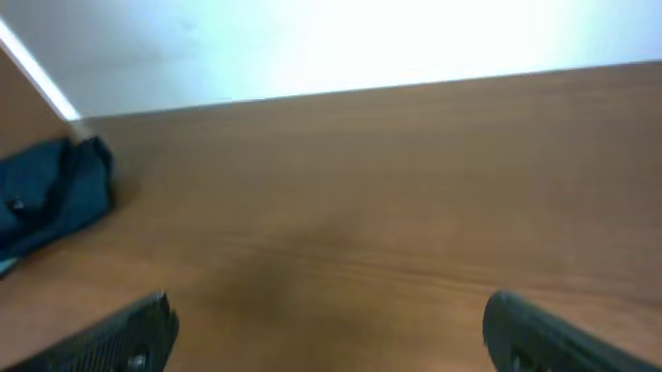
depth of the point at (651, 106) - 16.0 inches.
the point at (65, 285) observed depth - 16.3 inches.
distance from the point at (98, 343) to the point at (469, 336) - 10.3 inches.
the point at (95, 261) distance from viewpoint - 17.2 inches.
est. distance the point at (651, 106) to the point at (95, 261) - 28.6 inches.
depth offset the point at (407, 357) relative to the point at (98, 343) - 7.5 inches.
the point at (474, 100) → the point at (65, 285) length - 24.2 inches.
